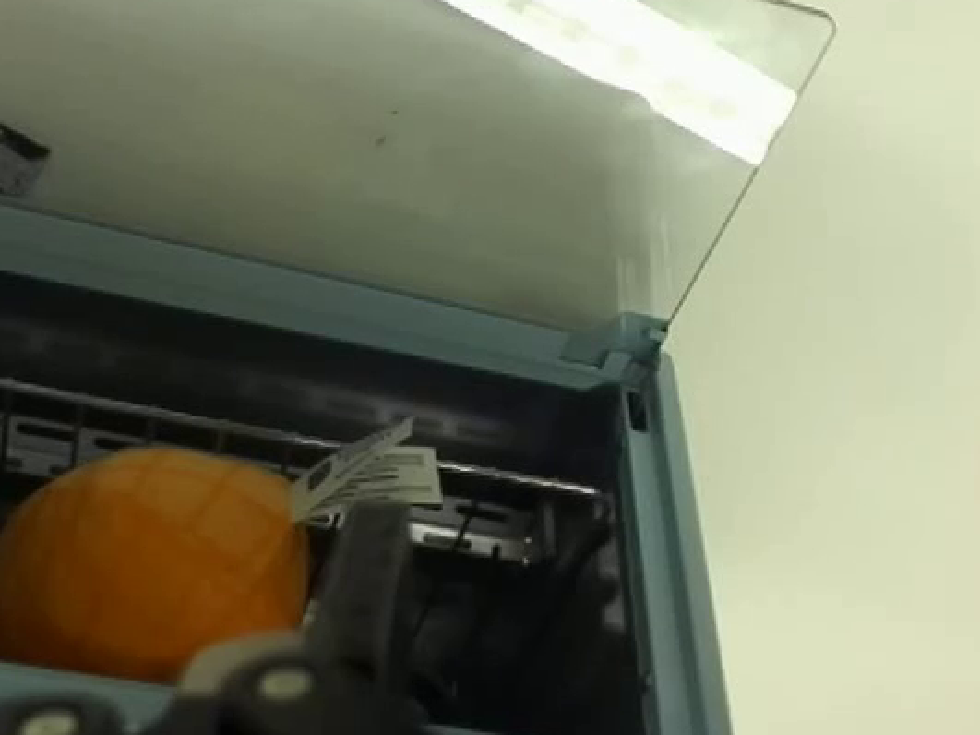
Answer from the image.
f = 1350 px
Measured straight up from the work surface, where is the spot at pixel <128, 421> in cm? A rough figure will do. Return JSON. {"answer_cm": 4}
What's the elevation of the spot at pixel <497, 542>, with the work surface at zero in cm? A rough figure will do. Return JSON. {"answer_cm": 6}
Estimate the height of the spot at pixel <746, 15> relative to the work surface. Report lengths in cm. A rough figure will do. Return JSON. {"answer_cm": 5}
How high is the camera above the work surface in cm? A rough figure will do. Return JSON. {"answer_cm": 36}
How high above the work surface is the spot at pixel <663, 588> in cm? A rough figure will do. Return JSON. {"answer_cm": 13}
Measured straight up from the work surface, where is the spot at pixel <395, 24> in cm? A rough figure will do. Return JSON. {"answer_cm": 0}
